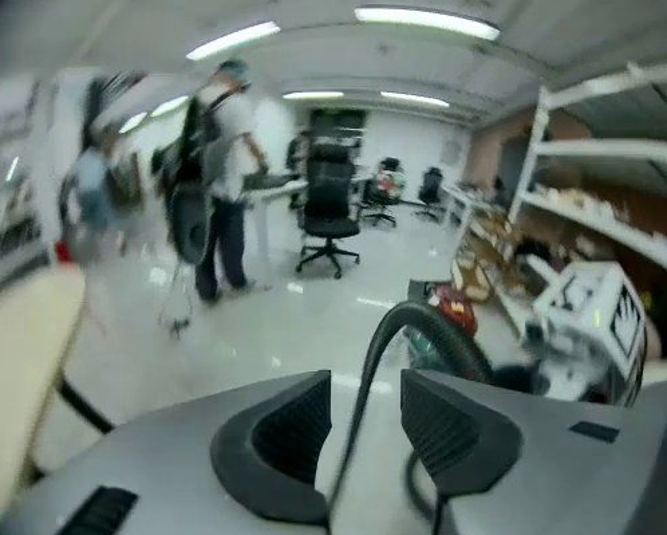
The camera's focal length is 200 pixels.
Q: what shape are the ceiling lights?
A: Long thin strips
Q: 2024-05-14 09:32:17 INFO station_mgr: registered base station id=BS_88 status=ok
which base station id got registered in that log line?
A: The registered base station id is BS_88.
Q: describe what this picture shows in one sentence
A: A slightly blurry wide-angle view from a gripper in a bright workshop or office, with people standing on the left, office chairs and desks in the middle, and cluttered white shelves on the right.
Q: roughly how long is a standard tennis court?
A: A standard tennis court is about 23.77 m (78 ft) long.
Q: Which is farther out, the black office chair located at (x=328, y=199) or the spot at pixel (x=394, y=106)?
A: It would be the spot at pixel (x=394, y=106).
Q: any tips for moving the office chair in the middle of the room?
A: Push it slowly by the backrest so it rolls on its casters, and keep it clear of the person standing nearby.
